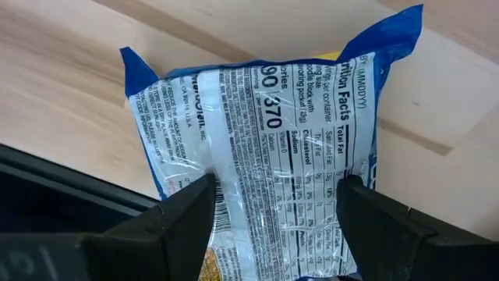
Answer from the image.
In the camera view, does sliding the blue-and-yellow noodle packet at [272, 117] away from the black frame rail at [70, 187] mean moving it right or left? right
If the black frame rail at [70, 187] slid a bit rightward in the camera's view, would the room between it and the gripper become smaller or larger? smaller
If a lamp at the camera lit two equally pale objects, which would get more light, the blue-and-yellow noodle packet at [272, 117] or the black frame rail at [70, 187]? the blue-and-yellow noodle packet
First claim: the black frame rail at [70, 187] is nearer the camera than the blue-and-yellow noodle packet at [272, 117]. Second claim: the blue-and-yellow noodle packet at [272, 117] is nearer the camera than the black frame rail at [70, 187]. Which is false, the first claim or the second claim? the first claim
